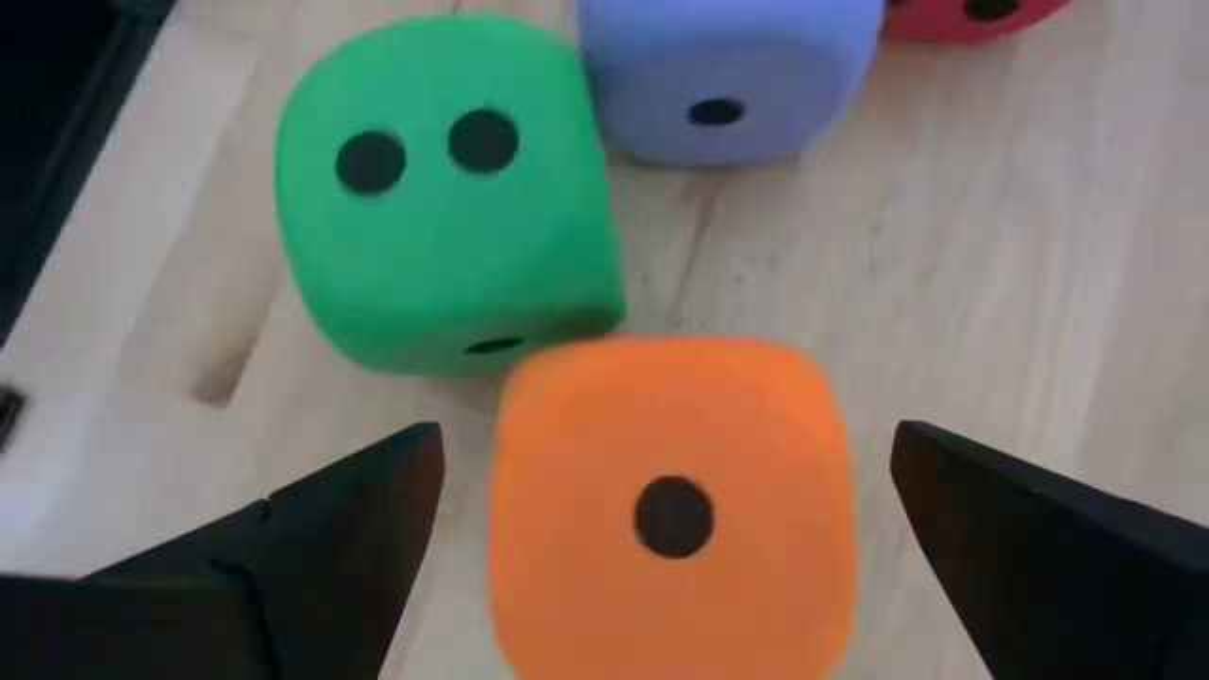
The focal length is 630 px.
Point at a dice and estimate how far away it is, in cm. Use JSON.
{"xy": [446, 218], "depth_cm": 15.0}
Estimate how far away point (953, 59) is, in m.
0.223
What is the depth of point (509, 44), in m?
0.155
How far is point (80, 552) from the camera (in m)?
0.243
